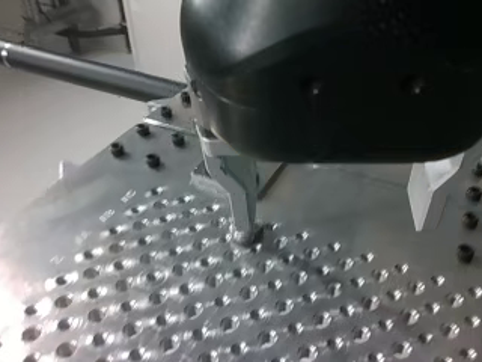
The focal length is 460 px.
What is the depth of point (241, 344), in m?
0.213
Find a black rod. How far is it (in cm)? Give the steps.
Position in the image: (127, 83)
Edges: (75, 83), (80, 59)
Apparent span = sqrt((80 - 75)**2 + (83 - 59)**2) = 25 px
Actual span ~ 2.6 cm
Depth = focal length * actual span / apparent span = 460 * 2.6 / 25 = 47.8 cm
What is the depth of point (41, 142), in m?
1.593
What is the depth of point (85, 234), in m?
0.263
